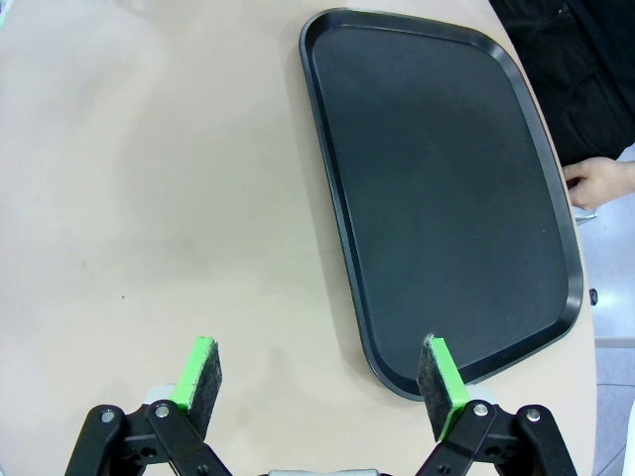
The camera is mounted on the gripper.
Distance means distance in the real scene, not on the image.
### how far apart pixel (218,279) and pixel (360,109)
approximately 0.175 m

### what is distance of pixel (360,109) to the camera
approximately 0.278 m

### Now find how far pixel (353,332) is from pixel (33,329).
approximately 0.232 m

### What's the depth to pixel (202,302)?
approximately 0.225 m

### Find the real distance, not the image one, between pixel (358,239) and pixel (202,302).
approximately 0.118 m

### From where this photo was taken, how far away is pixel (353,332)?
approximately 0.248 m

